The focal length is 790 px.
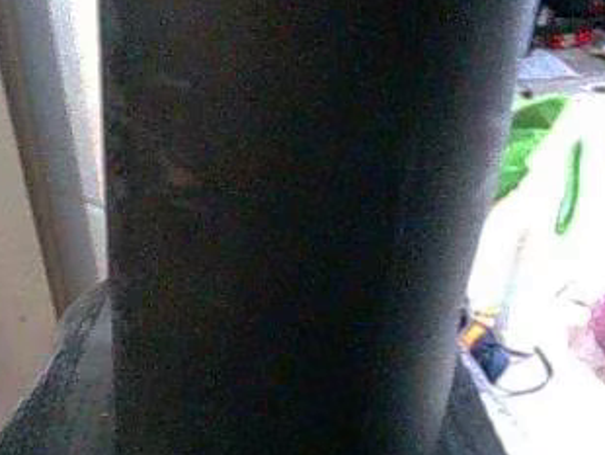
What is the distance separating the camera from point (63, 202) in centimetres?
78.3

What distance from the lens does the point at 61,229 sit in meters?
0.791

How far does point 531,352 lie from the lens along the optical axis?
4.447 feet

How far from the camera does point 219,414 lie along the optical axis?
55 mm

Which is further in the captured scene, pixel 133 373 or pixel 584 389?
pixel 584 389

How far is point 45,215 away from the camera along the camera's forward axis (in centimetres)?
76.0

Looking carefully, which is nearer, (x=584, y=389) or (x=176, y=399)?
(x=176, y=399)

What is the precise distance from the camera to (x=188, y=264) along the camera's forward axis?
0.174 ft

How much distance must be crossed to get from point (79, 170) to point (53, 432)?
2.493 feet

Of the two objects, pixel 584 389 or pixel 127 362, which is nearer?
pixel 127 362

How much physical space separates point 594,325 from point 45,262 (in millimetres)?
943

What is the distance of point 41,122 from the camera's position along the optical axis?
0.733 meters

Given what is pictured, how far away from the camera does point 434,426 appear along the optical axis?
2.48 inches

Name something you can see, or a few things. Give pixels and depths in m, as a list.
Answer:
- white tiled wall [65, 24]: 0.714 m

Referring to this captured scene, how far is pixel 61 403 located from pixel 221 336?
0.070 ft

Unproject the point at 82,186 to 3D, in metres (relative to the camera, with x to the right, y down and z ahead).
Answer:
(-0.227, -0.042, 0.799)

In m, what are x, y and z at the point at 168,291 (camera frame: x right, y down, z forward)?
(-0.009, 0.004, 0.054)
